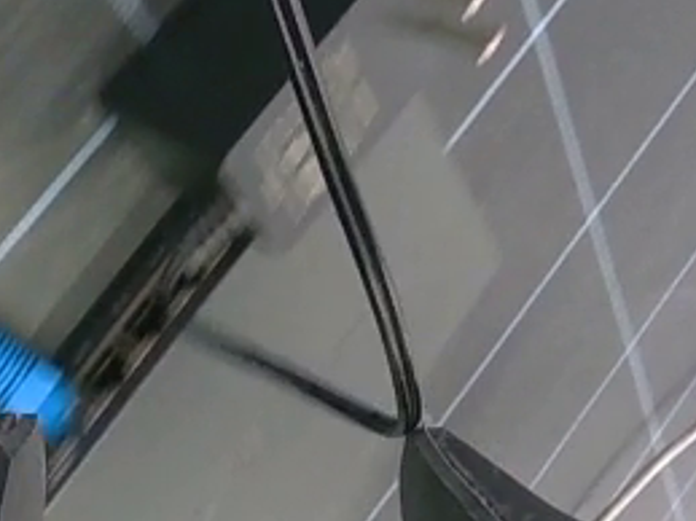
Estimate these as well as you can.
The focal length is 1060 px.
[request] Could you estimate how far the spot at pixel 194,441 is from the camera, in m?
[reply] Roughly 0.252m from the viewpoint.
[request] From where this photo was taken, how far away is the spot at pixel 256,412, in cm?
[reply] The camera is 26.6cm from the spot at pixel 256,412.
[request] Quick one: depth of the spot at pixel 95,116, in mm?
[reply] The spot at pixel 95,116 sits about 225mm away.
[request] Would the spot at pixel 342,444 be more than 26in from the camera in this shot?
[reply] No
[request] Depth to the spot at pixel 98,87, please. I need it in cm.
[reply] It's about 22.3cm away.
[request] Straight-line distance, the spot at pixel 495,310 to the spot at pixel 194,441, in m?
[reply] Approximately 0.172m.
